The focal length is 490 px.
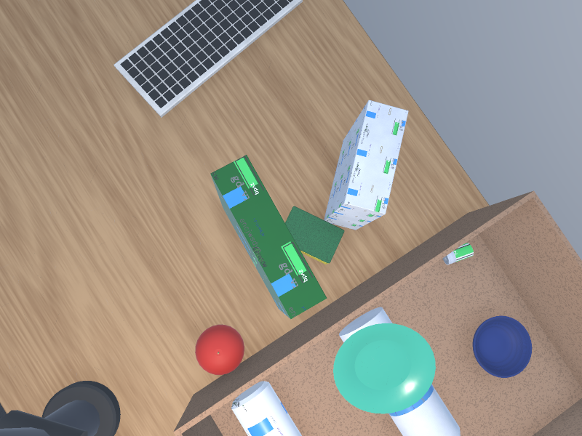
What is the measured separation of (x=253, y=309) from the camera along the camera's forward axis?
87.3 cm

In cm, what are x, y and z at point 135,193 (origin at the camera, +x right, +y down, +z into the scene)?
(-28.0, -4.4, 88.5)

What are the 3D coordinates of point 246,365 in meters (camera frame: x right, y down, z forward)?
(-0.072, 0.238, 0.789)

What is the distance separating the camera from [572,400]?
0.893 m

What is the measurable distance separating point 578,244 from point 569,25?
49.0 centimetres

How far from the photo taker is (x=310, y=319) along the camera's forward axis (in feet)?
2.795

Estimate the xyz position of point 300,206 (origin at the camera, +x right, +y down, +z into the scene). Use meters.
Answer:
(0.017, -0.022, 0.906)

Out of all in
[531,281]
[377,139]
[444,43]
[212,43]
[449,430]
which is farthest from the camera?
[444,43]

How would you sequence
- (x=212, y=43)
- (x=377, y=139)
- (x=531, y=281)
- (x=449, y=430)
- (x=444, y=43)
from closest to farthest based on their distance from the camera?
(x=377, y=139) → (x=449, y=430) → (x=531, y=281) → (x=212, y=43) → (x=444, y=43)

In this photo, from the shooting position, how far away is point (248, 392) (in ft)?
2.658

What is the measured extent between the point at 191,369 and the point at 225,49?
585mm

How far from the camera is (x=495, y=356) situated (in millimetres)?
889

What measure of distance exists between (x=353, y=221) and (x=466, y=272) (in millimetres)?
253

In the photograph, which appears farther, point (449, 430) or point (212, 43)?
point (212, 43)

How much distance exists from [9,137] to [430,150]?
776 mm

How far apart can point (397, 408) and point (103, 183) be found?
633 mm

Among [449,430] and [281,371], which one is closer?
[449,430]

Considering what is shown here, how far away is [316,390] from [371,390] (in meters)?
0.116

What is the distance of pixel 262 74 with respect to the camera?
3.067ft

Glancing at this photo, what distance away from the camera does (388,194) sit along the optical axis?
0.708 m

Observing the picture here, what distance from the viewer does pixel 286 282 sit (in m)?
0.605

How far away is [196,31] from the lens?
91.8 centimetres

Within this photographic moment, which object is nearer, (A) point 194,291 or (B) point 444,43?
(A) point 194,291
